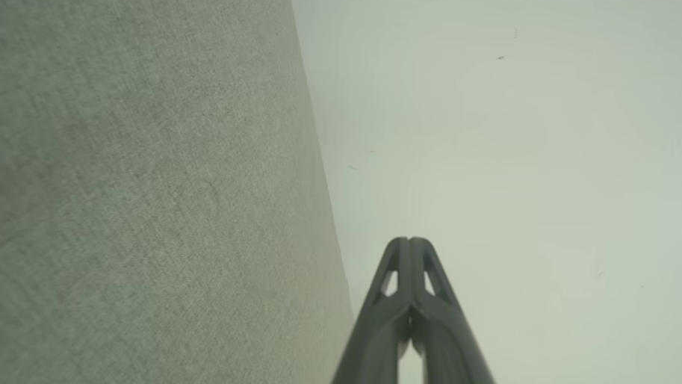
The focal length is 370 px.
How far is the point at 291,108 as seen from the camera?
1.208ft

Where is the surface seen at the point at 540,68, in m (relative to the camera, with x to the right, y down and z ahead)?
(0.292, -0.184, 0.515)

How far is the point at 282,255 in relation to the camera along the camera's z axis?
309mm

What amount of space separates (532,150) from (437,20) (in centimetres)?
24.5

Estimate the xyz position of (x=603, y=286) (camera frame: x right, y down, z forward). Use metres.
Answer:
(0.484, 0.171, 0.587)

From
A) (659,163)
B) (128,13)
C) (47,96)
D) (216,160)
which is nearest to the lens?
(47,96)

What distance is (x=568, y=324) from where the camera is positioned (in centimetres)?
63.2

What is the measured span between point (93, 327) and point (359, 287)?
2.076ft

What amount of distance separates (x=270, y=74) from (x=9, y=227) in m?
0.228

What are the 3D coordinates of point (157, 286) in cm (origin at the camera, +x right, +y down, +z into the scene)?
(-8.5, 4.4, 17.5)

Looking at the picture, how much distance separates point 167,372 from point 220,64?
0.174 metres

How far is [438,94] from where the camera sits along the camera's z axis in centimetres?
57.0

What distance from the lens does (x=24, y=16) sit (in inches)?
5.09

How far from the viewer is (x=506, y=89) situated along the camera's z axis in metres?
0.539

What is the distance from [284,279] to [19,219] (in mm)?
203

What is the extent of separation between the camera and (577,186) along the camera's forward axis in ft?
1.778

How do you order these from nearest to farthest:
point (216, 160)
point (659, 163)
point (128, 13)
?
point (128, 13), point (216, 160), point (659, 163)

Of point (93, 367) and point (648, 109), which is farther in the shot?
point (648, 109)

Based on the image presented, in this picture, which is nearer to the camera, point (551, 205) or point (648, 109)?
point (648, 109)

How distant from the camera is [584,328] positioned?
62.6 centimetres

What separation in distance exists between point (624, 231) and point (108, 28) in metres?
0.697

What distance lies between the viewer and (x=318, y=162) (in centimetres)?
46.7

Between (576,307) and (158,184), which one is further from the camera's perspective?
(576,307)
